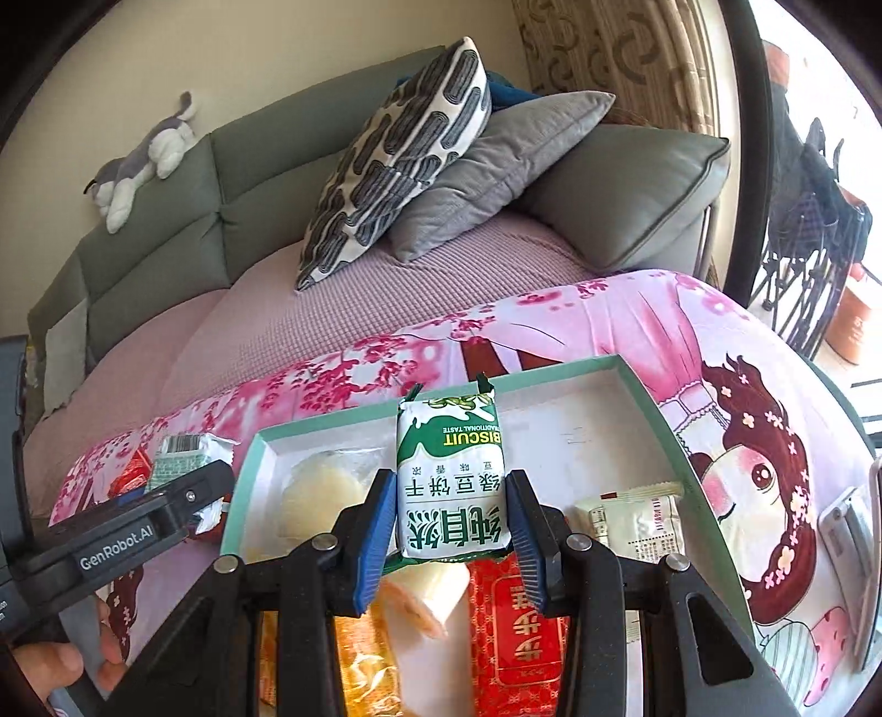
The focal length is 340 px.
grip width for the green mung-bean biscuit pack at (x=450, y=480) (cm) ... 3.9
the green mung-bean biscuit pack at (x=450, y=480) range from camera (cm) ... 11.6
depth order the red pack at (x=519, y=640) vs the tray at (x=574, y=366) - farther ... tray
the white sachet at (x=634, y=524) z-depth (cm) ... 14.7
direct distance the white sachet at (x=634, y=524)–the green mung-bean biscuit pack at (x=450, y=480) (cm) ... 10.8
